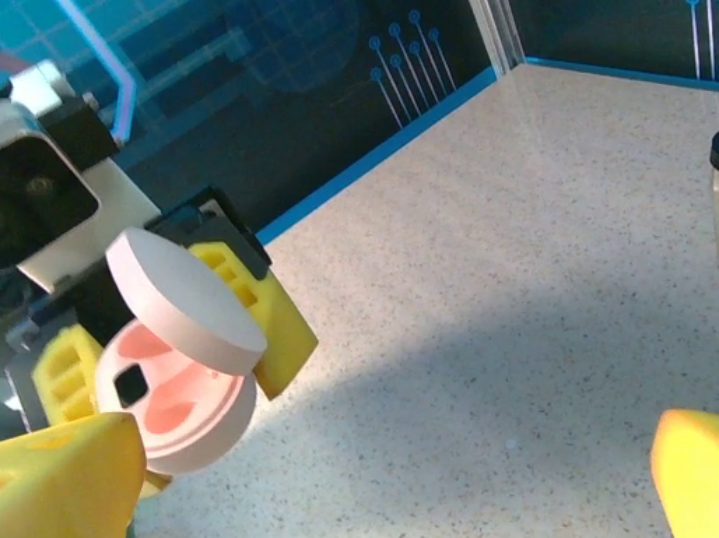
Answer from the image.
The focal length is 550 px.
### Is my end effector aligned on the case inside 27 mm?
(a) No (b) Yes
a

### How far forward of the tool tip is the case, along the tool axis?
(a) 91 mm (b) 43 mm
b

